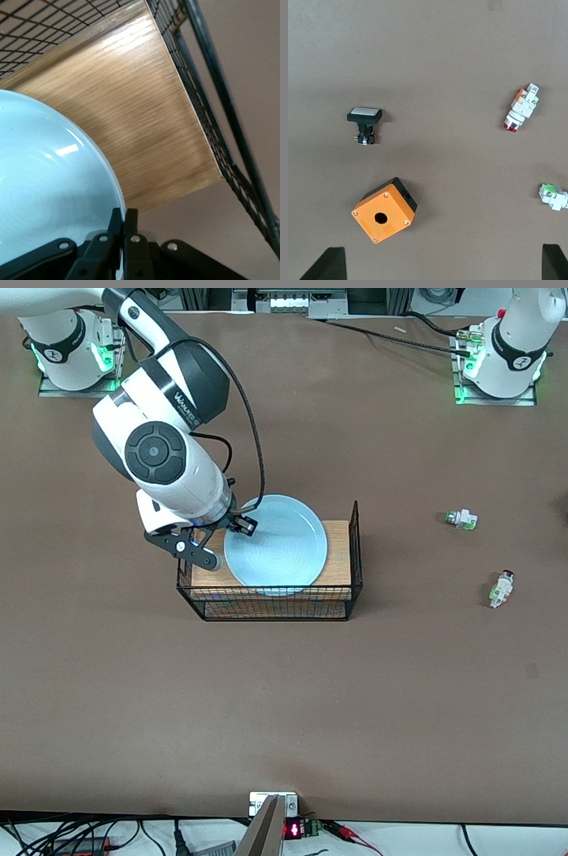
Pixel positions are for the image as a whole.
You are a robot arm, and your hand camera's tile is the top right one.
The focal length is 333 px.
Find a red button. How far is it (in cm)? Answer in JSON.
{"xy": [521, 107], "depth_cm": 52.7}
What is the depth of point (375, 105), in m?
0.567
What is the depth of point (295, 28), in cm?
53.8
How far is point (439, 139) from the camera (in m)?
0.578
